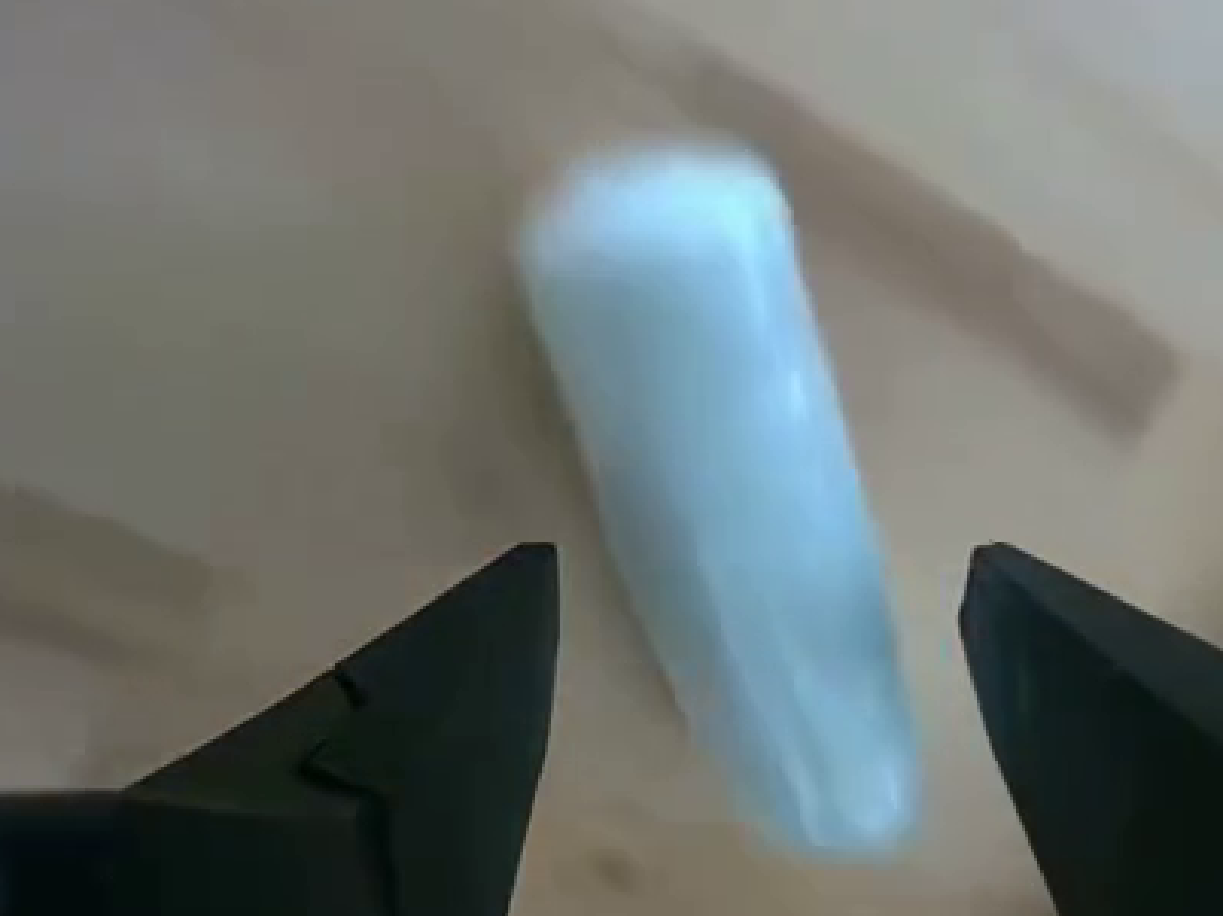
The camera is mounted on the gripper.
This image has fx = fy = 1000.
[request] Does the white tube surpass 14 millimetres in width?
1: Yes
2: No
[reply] 1
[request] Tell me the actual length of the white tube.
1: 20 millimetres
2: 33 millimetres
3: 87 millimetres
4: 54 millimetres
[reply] 3
